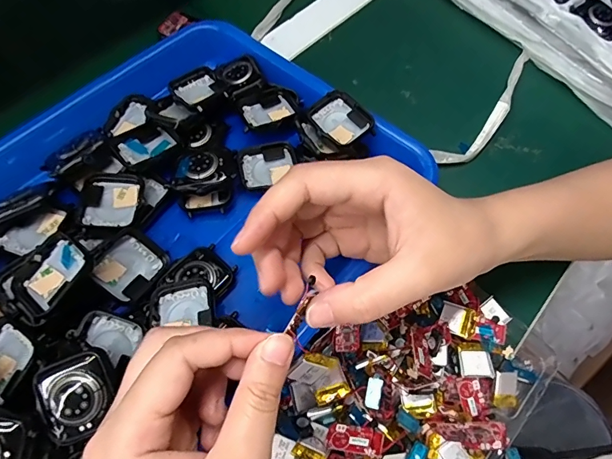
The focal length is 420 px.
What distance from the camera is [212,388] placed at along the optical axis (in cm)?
19.4

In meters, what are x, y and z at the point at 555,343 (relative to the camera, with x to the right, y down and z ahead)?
(0.444, 0.204, 0.707)

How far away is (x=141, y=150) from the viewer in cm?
30.9

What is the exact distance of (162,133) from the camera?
318 mm

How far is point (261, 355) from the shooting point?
6.79 inches

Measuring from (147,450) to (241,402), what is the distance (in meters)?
0.035

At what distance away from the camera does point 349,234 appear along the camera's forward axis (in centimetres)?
22.8

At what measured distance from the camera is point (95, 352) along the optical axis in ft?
0.720

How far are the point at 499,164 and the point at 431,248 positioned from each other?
19.5 cm

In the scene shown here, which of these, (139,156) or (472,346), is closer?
(472,346)

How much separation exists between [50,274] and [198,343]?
134 mm

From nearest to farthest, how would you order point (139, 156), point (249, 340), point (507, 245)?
point (249, 340) → point (507, 245) → point (139, 156)

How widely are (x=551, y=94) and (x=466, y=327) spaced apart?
0.836ft

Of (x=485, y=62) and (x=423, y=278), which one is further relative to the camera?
(x=485, y=62)

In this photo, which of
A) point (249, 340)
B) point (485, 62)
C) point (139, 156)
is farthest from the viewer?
point (485, 62)

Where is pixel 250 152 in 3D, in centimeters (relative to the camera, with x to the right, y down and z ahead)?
(-4.0, -5.6, 30.8)

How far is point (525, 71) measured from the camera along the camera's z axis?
37.4cm

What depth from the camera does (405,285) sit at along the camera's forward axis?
0.592 ft

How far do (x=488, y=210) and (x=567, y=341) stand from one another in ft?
2.121

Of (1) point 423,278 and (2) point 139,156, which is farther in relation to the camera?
(2) point 139,156

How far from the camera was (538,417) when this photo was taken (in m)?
0.417

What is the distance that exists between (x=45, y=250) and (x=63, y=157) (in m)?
0.080

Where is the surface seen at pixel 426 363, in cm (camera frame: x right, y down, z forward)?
(6.8, 7.5, 22.8)
